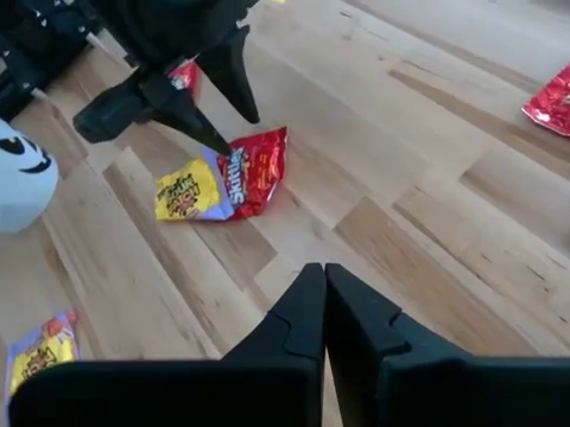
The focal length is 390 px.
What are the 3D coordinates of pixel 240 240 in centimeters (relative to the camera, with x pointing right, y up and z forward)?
(-3.8, -2.3, 33.4)

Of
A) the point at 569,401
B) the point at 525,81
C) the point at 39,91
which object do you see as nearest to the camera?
the point at 569,401

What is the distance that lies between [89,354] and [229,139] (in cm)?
23.8

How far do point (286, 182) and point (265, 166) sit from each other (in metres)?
0.02

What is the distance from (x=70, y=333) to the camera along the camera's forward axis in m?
0.36

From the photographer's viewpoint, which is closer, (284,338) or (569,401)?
(569,401)

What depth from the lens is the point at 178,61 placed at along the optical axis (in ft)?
0.93

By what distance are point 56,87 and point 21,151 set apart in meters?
0.17

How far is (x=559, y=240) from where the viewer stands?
0.803 feet

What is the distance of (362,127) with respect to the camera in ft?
1.08

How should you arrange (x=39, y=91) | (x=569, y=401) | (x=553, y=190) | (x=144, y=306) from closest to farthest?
1. (x=569, y=401)
2. (x=553, y=190)
3. (x=144, y=306)
4. (x=39, y=91)

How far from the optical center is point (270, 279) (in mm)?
311

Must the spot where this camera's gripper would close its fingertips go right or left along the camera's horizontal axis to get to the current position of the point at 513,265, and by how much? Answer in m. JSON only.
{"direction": "right", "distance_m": 0.138}

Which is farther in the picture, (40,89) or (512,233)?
(40,89)

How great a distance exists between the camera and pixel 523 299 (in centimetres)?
24.0

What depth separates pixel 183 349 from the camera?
1.039 feet

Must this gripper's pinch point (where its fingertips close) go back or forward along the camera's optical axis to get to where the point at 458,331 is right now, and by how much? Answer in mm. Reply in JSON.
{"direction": "forward", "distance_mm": 139}

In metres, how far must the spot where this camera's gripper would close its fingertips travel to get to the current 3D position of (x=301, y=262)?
0.20

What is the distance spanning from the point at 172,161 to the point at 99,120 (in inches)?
6.16

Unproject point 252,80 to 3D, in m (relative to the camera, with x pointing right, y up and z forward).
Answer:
(-0.034, 0.138, 0.399)

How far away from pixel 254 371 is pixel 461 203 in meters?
0.28

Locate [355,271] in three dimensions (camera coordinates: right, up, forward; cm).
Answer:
(5.3, -4.3, 28.8)

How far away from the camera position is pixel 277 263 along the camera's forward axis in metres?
0.31

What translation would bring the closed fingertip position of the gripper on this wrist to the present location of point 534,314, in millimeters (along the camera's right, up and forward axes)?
(143, -45, 126)

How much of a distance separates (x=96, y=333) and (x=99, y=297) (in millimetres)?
35

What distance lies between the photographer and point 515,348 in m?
0.23

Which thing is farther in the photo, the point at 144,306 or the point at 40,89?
the point at 40,89
